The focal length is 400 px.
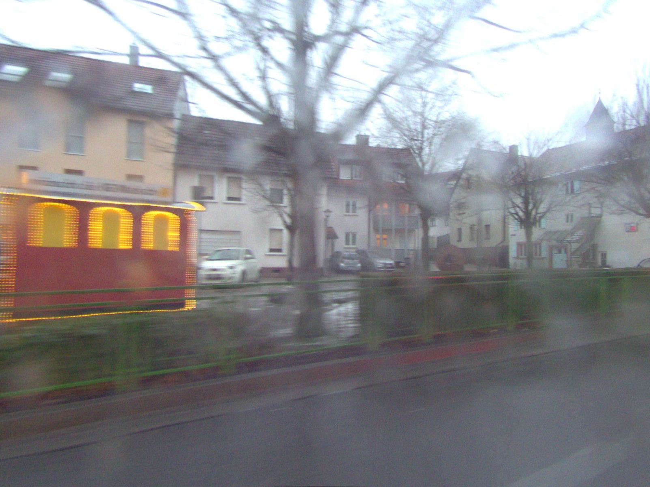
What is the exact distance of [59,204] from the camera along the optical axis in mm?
6505

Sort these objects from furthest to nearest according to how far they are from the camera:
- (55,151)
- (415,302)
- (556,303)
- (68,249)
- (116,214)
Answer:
(55,151) > (556,303) > (116,214) > (68,249) > (415,302)

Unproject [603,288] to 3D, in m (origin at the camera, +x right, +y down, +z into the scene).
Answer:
(6.03, 0.94, 8.70)

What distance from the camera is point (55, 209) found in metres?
6.47

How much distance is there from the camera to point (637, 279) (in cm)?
948

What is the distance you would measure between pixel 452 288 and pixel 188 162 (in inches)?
780

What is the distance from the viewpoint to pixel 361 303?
18.8 ft

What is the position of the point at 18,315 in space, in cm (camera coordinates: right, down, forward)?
(-472, 106, 610)

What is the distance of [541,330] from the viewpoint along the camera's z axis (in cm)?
682

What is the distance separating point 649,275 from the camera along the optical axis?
32.1 ft

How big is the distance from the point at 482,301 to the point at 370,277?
7.72 ft

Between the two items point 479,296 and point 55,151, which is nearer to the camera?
point 479,296

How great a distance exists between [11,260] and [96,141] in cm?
1744

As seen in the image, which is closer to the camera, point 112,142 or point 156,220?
point 156,220

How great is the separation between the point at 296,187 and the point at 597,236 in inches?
1179

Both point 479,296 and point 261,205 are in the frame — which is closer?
point 479,296

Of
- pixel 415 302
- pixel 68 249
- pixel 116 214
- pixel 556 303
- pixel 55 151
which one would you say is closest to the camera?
pixel 415 302

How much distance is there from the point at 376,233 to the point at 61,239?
30027 millimetres

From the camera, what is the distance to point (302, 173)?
602cm

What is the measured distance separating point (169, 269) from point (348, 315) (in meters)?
3.53

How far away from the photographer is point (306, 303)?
19.1ft

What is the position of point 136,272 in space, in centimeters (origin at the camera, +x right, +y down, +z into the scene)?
(-341, 51, 720)

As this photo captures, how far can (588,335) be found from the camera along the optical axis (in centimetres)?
688
